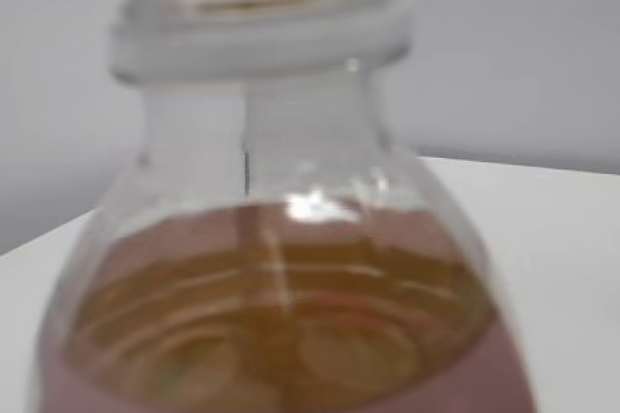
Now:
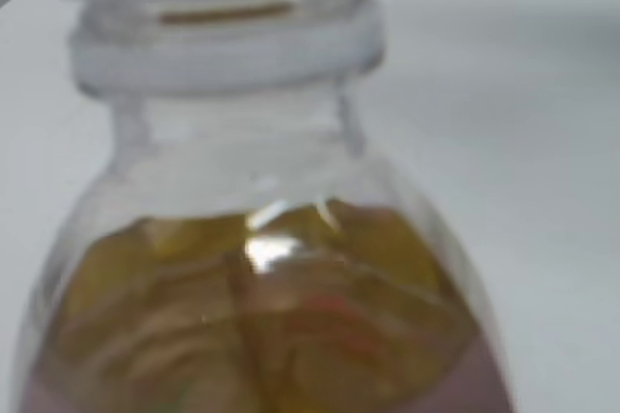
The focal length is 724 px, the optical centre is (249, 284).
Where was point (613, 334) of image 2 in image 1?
out of view
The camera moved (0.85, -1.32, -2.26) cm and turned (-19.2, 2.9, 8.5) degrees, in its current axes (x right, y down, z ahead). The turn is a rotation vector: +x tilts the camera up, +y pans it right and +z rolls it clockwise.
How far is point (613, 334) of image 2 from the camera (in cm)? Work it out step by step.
In image 1: out of view, so can't triangulate
Depth by eye ~ 26.6 cm
